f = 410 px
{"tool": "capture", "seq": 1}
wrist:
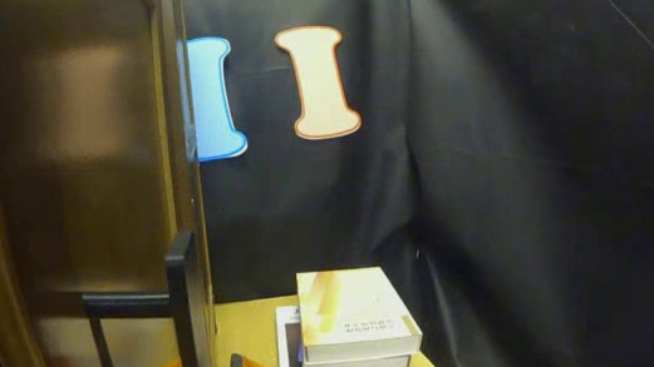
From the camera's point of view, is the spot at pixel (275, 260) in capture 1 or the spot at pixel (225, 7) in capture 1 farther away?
the spot at pixel (275, 260) in capture 1
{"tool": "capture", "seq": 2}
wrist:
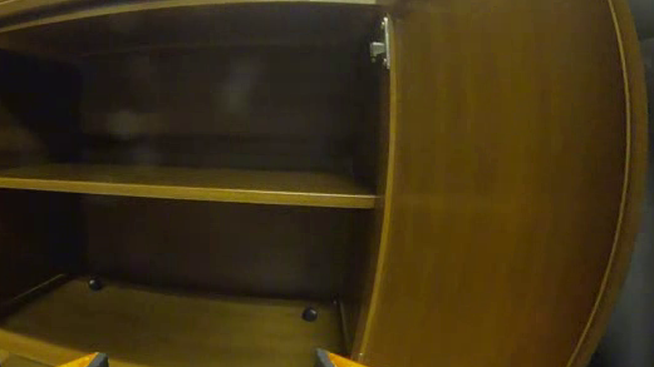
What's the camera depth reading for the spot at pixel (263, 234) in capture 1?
20.0 inches
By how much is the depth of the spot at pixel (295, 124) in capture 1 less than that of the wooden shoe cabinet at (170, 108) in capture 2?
5.0 inches
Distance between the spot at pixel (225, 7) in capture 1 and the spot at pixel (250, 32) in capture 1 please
2.0 inches
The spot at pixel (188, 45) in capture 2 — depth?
23.4 inches
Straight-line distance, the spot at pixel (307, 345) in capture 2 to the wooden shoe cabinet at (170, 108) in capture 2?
19.3 inches
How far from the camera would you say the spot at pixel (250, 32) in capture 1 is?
18.3 inches
